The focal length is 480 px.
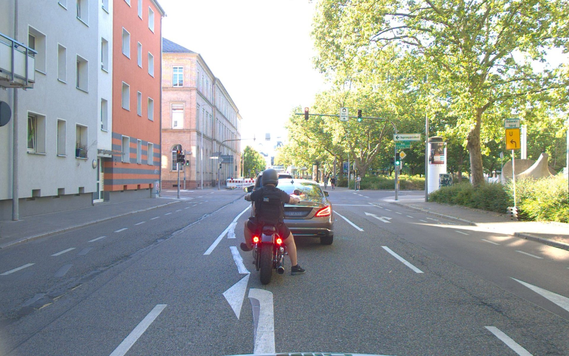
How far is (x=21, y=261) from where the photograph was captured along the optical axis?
901cm

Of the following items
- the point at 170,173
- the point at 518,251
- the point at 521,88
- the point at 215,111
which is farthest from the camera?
the point at 215,111

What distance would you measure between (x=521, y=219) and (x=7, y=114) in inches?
637

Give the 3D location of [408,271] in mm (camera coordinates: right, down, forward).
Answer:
(2008, 1538, 8054)

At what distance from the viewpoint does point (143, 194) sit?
29918 millimetres

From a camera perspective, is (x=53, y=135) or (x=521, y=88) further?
(x=521, y=88)

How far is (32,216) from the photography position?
16.5m

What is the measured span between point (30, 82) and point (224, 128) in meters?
59.4

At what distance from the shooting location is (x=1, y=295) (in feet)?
21.0

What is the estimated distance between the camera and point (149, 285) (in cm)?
688

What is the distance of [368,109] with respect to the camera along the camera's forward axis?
5102 centimetres

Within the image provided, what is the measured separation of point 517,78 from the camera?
25290 millimetres

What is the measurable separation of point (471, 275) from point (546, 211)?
9.78 meters

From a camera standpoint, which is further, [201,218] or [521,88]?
[521,88]

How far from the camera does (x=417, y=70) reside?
87.5ft

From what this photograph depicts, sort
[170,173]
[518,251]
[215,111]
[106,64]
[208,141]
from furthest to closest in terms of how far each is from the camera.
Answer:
[215,111], [208,141], [170,173], [106,64], [518,251]

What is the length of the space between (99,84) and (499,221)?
18.0 meters

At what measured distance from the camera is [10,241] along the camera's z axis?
11.4 meters

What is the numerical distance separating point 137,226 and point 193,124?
119 ft

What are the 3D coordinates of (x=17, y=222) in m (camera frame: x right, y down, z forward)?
(-8.44, 1.39, 14.86)

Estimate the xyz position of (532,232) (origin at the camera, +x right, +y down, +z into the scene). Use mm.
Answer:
(6913, 1540, 13586)

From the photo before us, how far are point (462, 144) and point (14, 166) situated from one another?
77.6ft

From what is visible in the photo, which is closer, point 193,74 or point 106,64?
point 106,64
